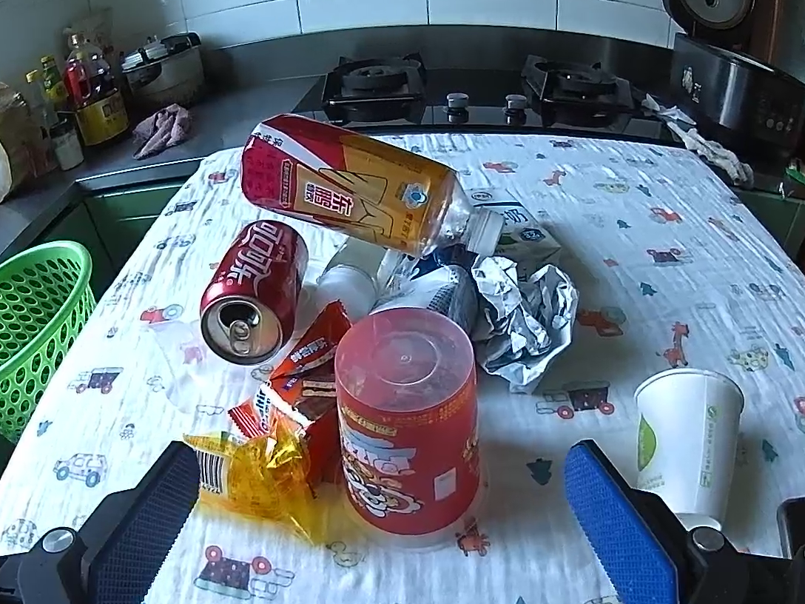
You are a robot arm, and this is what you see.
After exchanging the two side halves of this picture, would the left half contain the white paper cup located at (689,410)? yes
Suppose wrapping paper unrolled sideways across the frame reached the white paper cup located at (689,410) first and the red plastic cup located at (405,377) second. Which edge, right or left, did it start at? right
